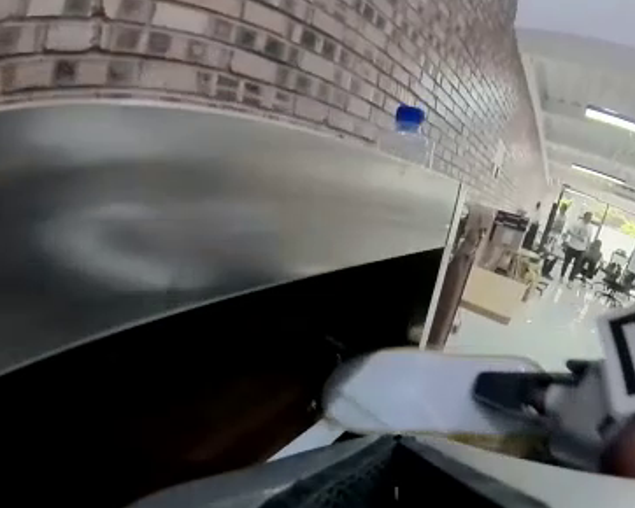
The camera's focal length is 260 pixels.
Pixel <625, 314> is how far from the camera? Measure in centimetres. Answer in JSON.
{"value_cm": 8.8}
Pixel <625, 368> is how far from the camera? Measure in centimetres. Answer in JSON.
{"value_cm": 7.1}
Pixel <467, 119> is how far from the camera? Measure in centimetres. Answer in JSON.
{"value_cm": 138.9}
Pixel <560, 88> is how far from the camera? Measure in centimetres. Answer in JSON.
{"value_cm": 232.8}
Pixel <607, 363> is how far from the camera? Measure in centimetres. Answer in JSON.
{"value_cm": 8.1}
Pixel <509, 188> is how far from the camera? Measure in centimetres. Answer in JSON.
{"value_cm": 267.0}
